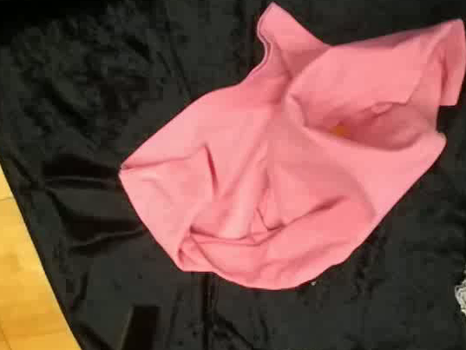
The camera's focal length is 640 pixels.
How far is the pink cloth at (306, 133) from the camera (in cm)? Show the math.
Physical size ≈ 26.3 cm
Opposite edges: (181, 268), (401, 32)
Size in pixels = √((401 − 181)² + (268 − 32)²) = 323 px
Depth = focal length × physical size ÷ size in pixels = 640 × 26.3 ÷ 323 = 52.1 cm
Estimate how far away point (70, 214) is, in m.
0.608
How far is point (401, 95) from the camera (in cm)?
47.8
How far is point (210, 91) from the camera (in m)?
0.544
